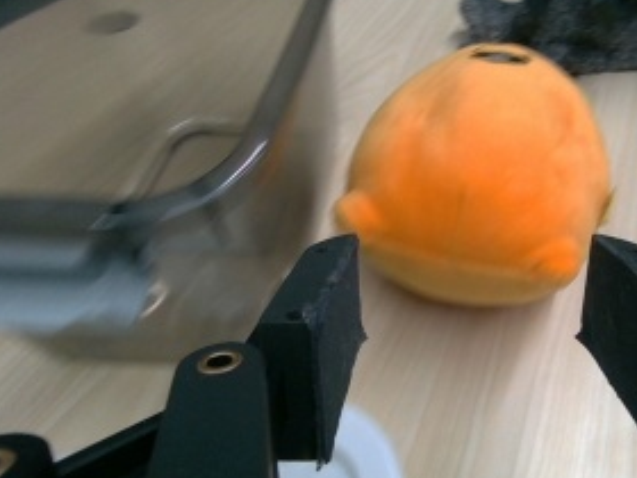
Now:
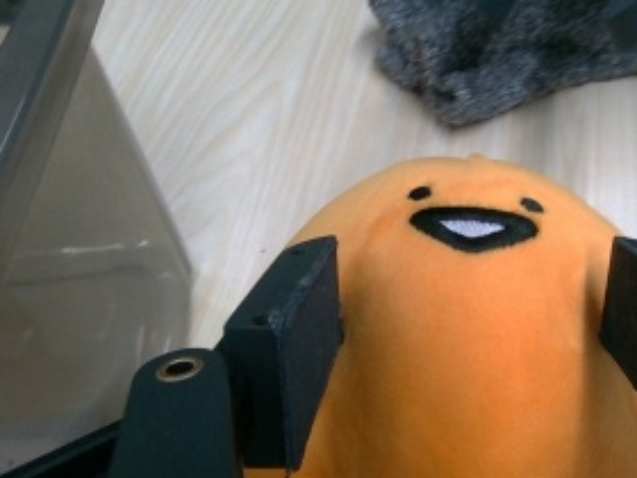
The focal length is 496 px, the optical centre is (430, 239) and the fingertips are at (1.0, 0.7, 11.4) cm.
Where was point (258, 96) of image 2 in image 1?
[381, 61]
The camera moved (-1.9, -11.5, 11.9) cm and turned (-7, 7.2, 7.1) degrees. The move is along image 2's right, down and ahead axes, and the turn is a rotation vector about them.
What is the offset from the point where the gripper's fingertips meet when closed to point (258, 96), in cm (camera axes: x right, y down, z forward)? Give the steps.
In image 1: (381, 61)
Lens distortion: small
Corrected for the turn = (381, 61) rotated by (7, -7.2, -7.1) degrees = (285, -4)
Parallax in y = -4 - 96 = -100 px
Pixels from centre = -4 - 239 = -243 px
Depth = (focal length · move down - pixels from centre · move ahead) / parallax = (496 · (-11.5) - (-243) · 11.9) / (-100) = (-5704 - (-2891.7)) / (-100) = -2812.3 / (-100) = 28.1 cm
Right of the camera = (x - centre x) · depth / focal length = (258 - 430) · 28.1 / 496 = -9.7 cm
Down from the camera = (y - centre y) · depth / focal length = (96 - 239) · 28.1 / 496 = -8.1 cm
Offset = (right, down, depth) - fingertips = (-9.7, -8.1, 28.1) - (1.0, 0.7, 11.4) = (-10.7, -8.8, 16.7) cm
Would closing now pinch that exact spot? no
